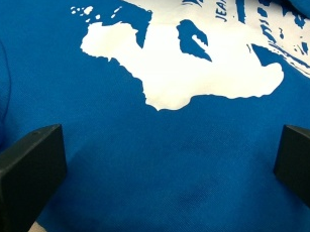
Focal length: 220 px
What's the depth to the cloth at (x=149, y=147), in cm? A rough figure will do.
About 10 cm.
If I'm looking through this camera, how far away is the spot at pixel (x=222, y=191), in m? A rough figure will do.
About 0.09 m.
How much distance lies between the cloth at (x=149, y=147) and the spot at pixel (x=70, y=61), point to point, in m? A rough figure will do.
About 0.07 m.
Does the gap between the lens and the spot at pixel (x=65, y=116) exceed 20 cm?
No.
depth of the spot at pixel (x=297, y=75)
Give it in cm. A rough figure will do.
About 12 cm.
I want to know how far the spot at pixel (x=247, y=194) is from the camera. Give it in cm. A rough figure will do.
About 9 cm.
